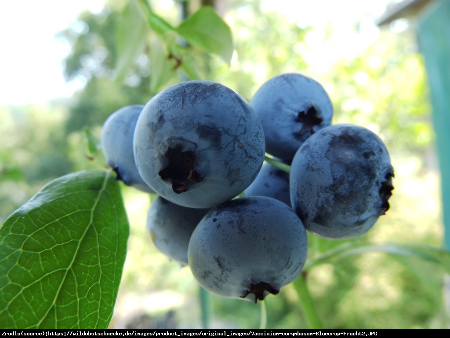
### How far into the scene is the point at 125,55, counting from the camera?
12.6 centimetres

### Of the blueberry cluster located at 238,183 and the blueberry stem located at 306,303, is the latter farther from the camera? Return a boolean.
True

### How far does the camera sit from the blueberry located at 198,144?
6.5 centimetres

